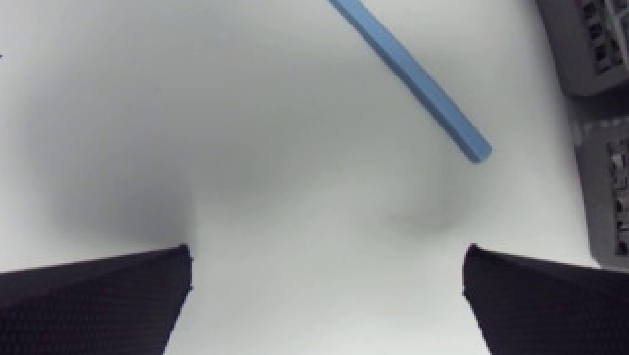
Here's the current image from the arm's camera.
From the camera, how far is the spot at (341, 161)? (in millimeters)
135 millimeters
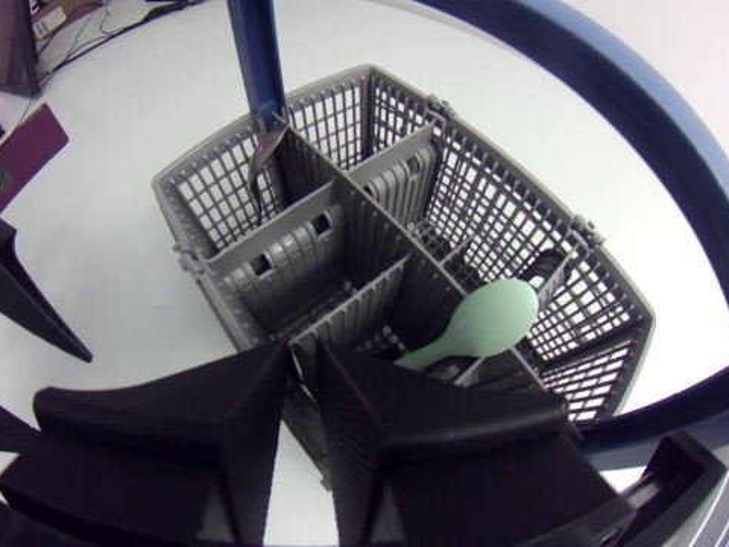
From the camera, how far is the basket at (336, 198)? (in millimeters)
164 millimeters
